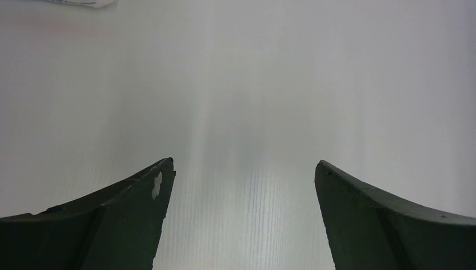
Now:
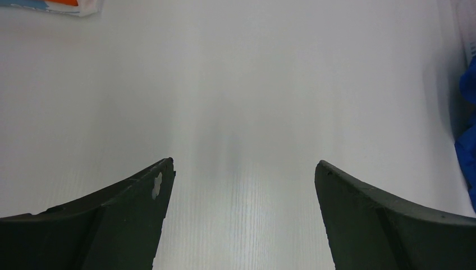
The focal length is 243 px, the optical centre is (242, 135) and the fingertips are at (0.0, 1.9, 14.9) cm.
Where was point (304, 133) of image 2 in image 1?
[323, 131]
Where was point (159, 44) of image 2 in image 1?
[176, 38]
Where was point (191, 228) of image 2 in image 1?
[207, 228]
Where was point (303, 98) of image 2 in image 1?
[323, 94]
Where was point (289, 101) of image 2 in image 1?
[308, 97]
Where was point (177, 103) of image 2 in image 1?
[193, 99]
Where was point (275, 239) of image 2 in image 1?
[294, 244]
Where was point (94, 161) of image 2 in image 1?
[109, 157]
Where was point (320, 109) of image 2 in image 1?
[341, 105]
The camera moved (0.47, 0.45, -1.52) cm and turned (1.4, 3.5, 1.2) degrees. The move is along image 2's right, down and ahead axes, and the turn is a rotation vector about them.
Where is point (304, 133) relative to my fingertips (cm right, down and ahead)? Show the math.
Match in image 1: (323, 131)
Lens distortion: small
With the camera's turn undone = (323, 131) rotated by (-1.4, -3.5, -1.2) degrees = (307, 135)
Parallax in x = 307 - 304 = 3 px, too small to triangulate
Depth ≈ 34.8 cm
Right of the camera = (x - centre x) × depth / focal length = (304 - 242) × 34.8 / 243 = 8.9 cm
Down from the camera = (y - centre y) × depth / focal length = (133 - 135) × 34.8 / 243 = -0.3 cm
From the fingertips = (right, down, depth) - fingertips = (8.9, -0.3, 34.8) - (0.0, 1.9, 14.9) = (8.9, -2.2, 19.9) cm
Would closing now pinch that exact spot? no
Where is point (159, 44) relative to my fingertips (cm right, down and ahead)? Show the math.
Match in image 1: (176, 38)
Lens distortion: small
With the camera's turn undone = (176, 38) rotated by (-1.4, -3.5, -1.2) degrees = (158, 45)
Parallax in x = 158 - 159 = -1 px, too small to triangulate
Depth ≈ 29.7 cm
Right of the camera = (x - centre x) × depth / focal length = (159 - 242) × 29.7 / 243 = -10.1 cm
Down from the camera = (y - centre y) × depth / focal length = (44 - 135) × 29.7 / 243 = -11.1 cm
From the fingertips = (right, down, depth) - fingertips = (-10.1, -11.1, 29.7) - (0.0, 1.9, 14.9) = (-10.1, -13.0, 14.8) cm
Would closing now pinch that exact spot? no
